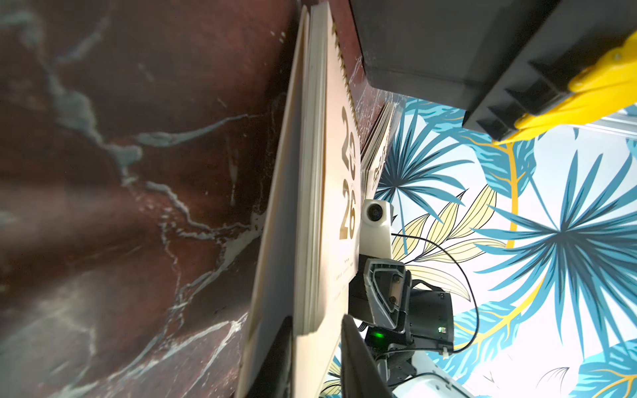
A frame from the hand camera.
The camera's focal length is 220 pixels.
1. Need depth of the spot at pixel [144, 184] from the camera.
roughly 7.2 centimeters
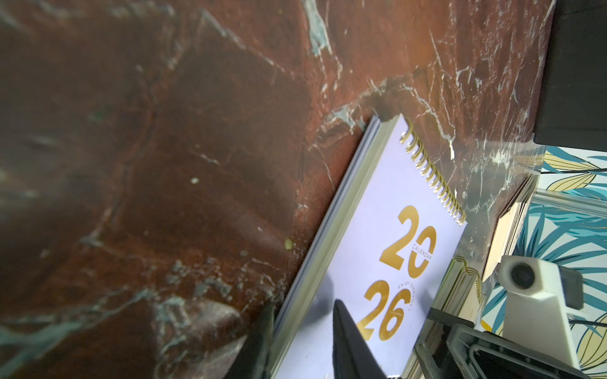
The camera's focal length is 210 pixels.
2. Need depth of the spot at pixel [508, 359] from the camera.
roughly 13.6 centimeters
